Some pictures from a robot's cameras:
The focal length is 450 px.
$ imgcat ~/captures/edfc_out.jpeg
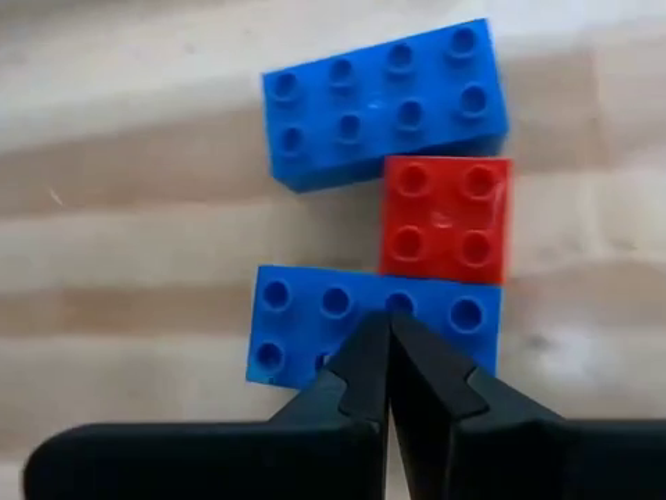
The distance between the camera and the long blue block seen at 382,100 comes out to 0.121 meters.
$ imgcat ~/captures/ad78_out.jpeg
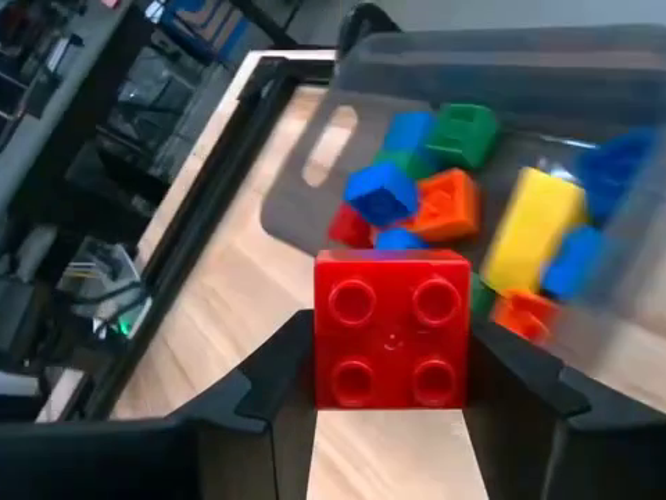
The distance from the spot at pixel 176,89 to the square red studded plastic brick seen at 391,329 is 3.966 meters.
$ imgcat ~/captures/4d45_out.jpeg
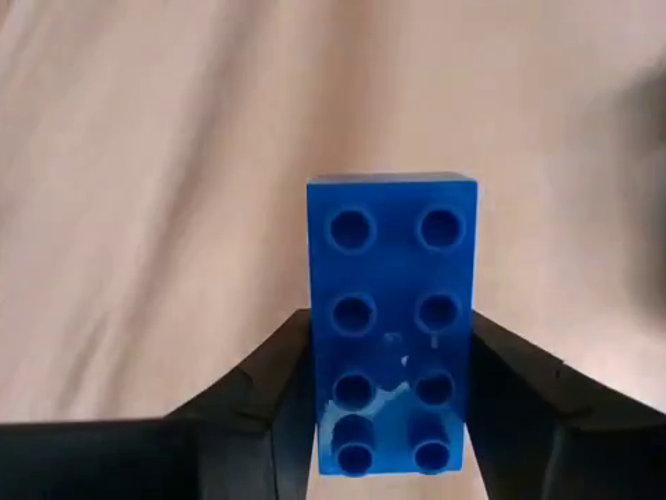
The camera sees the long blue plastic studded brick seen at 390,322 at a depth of 0.084 meters.
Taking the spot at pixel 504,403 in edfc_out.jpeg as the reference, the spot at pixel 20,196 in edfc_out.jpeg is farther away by 0.112 meters.
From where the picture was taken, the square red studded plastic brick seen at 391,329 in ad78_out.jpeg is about 0.089 meters away.
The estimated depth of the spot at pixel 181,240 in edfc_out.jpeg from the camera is 0.155 meters.
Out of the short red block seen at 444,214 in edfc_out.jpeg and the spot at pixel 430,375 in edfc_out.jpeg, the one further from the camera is the short red block seen at 444,214 in edfc_out.jpeg.
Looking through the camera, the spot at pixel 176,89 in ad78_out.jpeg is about 3.623 meters away.
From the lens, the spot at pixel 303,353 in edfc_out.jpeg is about 0.117 meters away.
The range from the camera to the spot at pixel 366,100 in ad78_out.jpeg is 0.326 meters.
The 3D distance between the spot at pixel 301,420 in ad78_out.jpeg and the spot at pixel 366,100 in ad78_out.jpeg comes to 0.285 meters.
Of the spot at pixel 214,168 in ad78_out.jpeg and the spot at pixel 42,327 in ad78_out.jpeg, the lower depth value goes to the spot at pixel 42,327 in ad78_out.jpeg.
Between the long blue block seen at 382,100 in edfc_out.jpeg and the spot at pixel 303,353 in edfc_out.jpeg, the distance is 0.070 meters.
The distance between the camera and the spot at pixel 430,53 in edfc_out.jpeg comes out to 0.120 meters.
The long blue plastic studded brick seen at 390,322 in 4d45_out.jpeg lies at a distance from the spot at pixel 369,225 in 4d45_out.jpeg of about 0.019 meters.
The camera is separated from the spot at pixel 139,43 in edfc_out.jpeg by 0.167 meters.
